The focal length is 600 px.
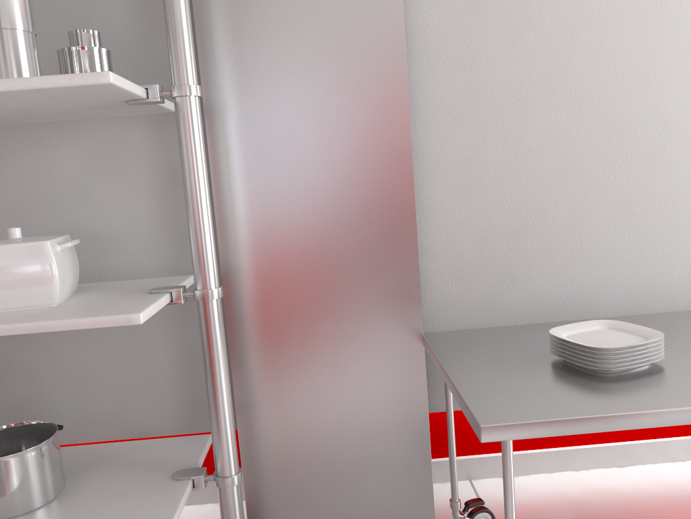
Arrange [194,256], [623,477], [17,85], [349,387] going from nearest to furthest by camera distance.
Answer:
[17,85] → [194,256] → [349,387] → [623,477]

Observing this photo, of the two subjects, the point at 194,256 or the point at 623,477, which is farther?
the point at 623,477

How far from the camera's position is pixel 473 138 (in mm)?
1847

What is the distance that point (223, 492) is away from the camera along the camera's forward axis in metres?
1.61

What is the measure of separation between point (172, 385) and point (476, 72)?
53.6 inches

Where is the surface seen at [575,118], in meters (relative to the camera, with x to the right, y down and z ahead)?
(0.71, -0.43, 1.85)

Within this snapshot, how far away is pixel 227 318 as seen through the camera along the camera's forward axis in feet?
5.98

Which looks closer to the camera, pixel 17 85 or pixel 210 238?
pixel 17 85

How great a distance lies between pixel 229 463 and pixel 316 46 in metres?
1.19

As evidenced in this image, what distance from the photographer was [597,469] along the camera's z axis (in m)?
2.30

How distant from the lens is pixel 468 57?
1815 mm

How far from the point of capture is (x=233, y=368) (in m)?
1.85

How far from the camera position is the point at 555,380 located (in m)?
1.38

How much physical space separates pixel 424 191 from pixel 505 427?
88 cm

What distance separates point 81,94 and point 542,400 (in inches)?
47.5

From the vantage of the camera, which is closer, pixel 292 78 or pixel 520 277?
pixel 292 78

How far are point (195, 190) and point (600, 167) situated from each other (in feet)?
4.05

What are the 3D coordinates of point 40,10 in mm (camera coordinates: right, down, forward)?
(-892, -728, 1756)

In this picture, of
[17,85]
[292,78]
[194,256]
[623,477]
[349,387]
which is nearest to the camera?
[17,85]

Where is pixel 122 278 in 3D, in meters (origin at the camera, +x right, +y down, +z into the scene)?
(-0.69, 0.06, 1.87)

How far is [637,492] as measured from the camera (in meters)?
2.12

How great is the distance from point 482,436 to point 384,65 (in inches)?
42.7

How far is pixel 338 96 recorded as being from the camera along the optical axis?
1749mm
